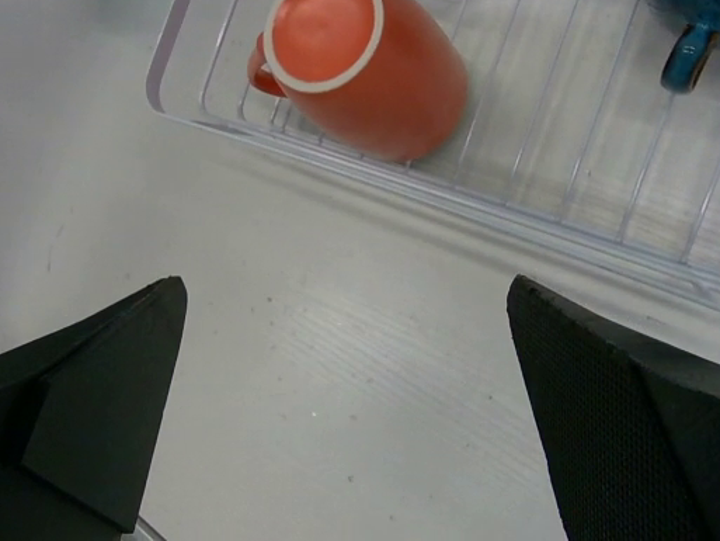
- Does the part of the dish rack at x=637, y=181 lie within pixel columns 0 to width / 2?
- no
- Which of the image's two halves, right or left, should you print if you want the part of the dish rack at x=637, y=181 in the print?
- right
